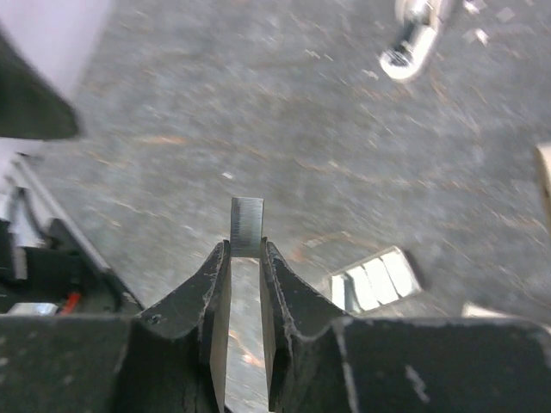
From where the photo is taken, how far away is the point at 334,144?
0.297 m

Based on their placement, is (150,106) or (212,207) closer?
(212,207)

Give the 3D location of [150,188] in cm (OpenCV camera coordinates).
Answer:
(-13.9, -2.1, 40.5)

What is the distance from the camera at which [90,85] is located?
52.4 cm

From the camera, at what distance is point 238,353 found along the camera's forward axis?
30.2 cm

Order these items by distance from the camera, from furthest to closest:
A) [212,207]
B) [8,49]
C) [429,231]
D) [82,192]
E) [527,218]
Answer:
[82,192]
[212,207]
[429,231]
[527,218]
[8,49]

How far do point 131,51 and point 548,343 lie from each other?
0.547 m

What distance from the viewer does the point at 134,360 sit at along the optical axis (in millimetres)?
34

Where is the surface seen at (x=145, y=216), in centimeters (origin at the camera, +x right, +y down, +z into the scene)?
(-14.3, 1.1, 39.9)

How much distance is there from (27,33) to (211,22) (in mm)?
347

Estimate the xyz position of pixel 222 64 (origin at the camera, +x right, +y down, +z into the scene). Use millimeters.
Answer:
(-55, -147, 384)

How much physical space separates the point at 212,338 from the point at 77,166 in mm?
509

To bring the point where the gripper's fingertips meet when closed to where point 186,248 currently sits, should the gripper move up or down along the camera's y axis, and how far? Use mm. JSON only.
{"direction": "down", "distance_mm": 23}

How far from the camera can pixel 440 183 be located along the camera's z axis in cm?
25.1

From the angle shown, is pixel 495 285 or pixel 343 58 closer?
pixel 495 285

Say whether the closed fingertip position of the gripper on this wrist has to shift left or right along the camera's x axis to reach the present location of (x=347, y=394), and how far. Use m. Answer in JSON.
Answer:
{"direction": "right", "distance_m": 0.019}

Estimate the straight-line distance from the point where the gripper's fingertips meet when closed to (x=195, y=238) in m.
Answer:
0.216

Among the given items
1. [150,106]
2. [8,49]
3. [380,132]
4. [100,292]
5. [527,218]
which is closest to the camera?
[8,49]

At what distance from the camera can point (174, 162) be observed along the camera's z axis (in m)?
0.393

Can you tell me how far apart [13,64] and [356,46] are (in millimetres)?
245

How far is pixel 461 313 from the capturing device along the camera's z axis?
22.9 centimetres

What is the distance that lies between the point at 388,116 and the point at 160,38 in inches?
12.59

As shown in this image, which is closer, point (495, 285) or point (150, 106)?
point (495, 285)

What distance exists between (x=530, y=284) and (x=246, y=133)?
0.793ft

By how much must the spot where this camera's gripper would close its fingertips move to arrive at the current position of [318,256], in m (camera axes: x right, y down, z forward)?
(0.045, 0.021, 0.135)

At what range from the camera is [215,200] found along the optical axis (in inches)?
13.78

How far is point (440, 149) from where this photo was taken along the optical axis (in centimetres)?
25.6
